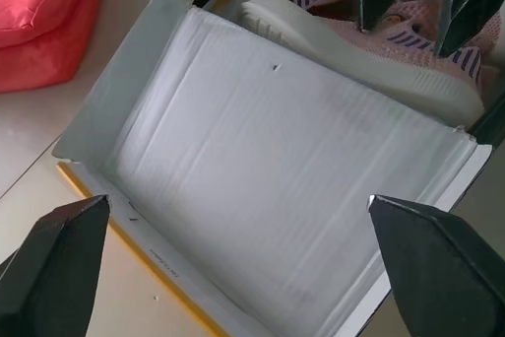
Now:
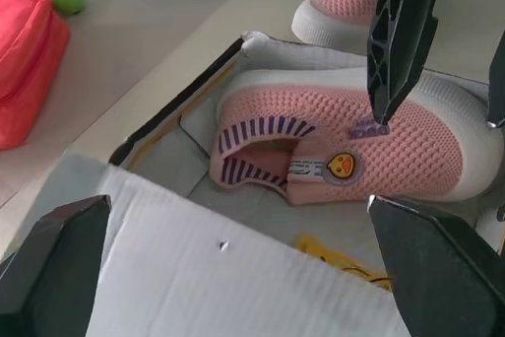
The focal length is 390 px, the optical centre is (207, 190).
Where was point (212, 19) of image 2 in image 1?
out of view
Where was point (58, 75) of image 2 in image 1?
[102, 9]
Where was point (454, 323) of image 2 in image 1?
on the gripper
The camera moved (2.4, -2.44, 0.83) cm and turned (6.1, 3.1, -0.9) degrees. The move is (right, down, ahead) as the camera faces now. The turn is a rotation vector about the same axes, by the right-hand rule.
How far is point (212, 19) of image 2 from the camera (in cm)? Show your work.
Match in image 1: out of view, so can't triangulate
Estimated depth ≈ 36.3 cm
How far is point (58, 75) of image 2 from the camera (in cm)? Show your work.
Match in image 1: (102, 9)
Lens distortion: small
With the camera's turn undone = (102, 9) rotated by (-6.1, -3.1, 0.9) degrees = (86, 53)
Parallax in x = 86 - 58 = 28 px
Pixels from centre = 86 - 207 = -121 px
Depth = (focal length * move right - pixels from centre * move ahead) / parallax = (390 * 2.4 - (-121) * 0.83) / 28 = (936 - (-100.43)) / 28 = 1036.43 / 28 = 37.0 cm
